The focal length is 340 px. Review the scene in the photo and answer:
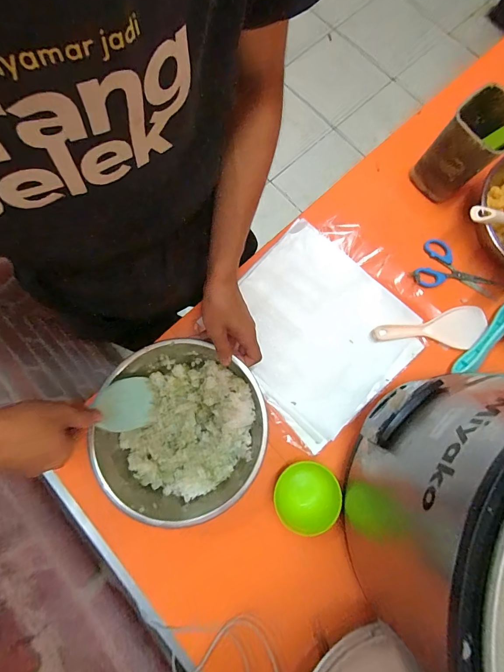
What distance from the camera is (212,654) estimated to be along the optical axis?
49.7cm

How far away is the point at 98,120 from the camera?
0.19 meters

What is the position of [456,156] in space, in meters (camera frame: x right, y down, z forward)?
(0.310, -0.274, 0.474)

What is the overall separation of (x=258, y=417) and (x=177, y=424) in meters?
0.13

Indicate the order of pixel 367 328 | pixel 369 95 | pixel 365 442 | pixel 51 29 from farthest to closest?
pixel 369 95
pixel 367 328
pixel 365 442
pixel 51 29

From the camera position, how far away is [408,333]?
1.804ft

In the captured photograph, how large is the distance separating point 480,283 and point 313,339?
1.001 ft

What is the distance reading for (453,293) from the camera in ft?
1.83

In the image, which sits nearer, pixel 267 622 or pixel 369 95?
pixel 267 622

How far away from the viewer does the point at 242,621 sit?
497 mm

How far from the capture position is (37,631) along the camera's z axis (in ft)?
1.33

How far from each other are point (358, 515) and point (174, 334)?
36.5cm

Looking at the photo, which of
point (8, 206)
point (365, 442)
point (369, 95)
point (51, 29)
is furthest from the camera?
point (369, 95)

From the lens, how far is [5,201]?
217mm

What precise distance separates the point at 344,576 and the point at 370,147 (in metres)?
1.51

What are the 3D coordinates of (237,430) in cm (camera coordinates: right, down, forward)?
(-1.9, 12.9, 48.9)

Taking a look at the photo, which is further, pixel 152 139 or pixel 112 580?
pixel 112 580

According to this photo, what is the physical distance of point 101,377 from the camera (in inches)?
39.06

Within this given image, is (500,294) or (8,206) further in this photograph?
(500,294)

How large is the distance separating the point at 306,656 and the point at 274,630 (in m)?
0.05

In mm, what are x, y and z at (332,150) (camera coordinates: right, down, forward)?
(363, -838, 1415)

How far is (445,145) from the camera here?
1.566 feet

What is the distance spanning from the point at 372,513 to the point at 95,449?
1.187 ft
